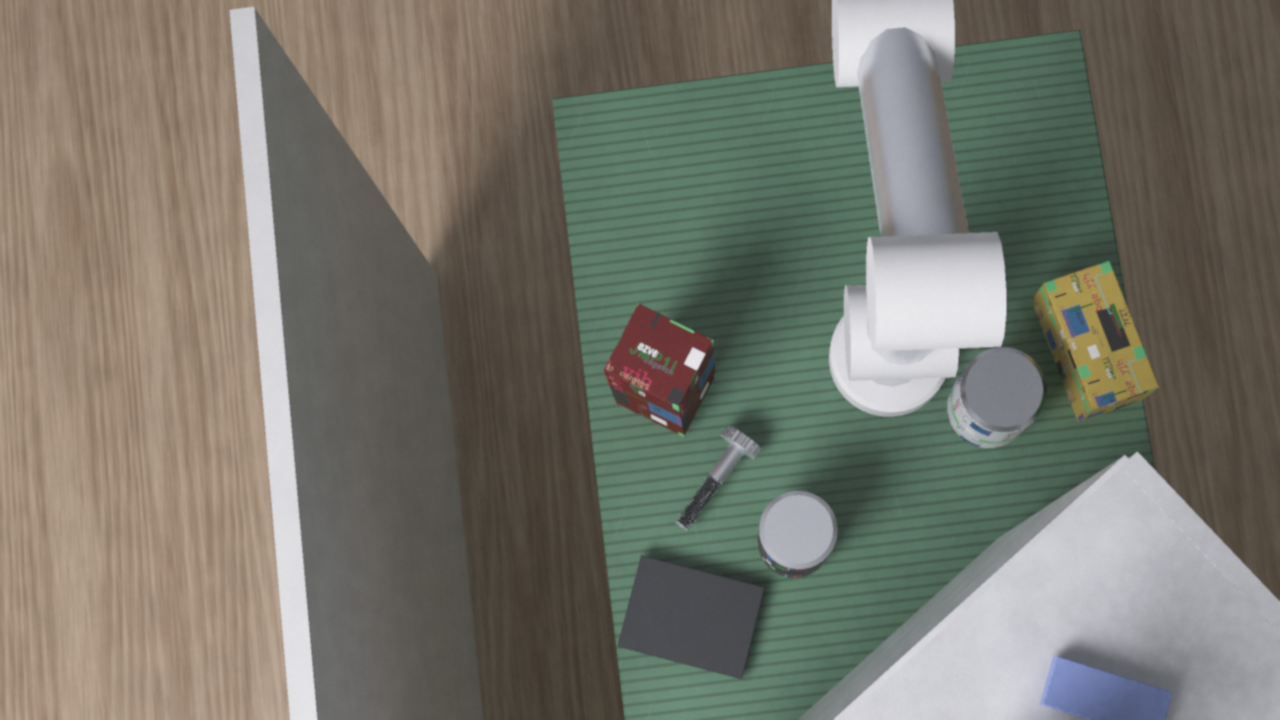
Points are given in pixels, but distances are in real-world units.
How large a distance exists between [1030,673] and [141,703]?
5.113 feet

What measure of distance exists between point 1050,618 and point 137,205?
5.569 ft

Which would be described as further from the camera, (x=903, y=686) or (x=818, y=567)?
(x=818, y=567)

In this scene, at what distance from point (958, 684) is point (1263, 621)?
0.609 ft

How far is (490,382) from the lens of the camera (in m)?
2.48

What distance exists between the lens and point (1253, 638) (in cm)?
115.2

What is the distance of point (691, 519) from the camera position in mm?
1735

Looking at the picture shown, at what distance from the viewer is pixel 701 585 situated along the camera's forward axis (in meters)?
1.73

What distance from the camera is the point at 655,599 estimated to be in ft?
5.66

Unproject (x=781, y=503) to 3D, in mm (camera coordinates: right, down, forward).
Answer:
(120, 121, 1634)

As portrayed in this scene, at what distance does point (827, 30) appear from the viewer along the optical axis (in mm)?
2545

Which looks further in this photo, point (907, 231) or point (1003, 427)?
point (1003, 427)

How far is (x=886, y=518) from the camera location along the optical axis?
68.88 inches

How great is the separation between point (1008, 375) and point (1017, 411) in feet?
0.10

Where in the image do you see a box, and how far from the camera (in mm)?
(1094, 341), 1692 mm

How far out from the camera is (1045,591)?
45.77 inches

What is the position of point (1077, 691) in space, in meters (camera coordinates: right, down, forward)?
(0.257, 0.195, 1.136)
